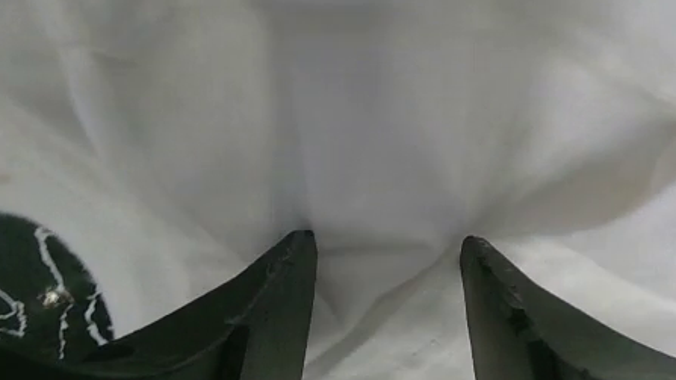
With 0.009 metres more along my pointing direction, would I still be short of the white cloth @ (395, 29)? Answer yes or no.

Yes.

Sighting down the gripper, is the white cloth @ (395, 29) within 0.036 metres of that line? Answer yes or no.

No.

